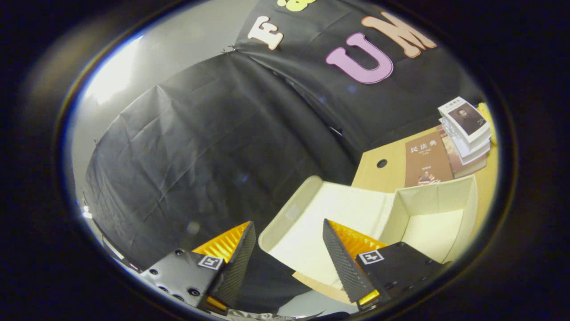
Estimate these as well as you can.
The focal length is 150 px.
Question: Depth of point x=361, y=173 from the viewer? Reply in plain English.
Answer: 68.3 centimeters, roughly.

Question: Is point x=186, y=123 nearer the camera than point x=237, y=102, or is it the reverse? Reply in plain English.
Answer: Point x=186, y=123, by the look of it.

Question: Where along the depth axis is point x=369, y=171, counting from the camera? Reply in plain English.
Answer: Depth: 63.5 centimeters.

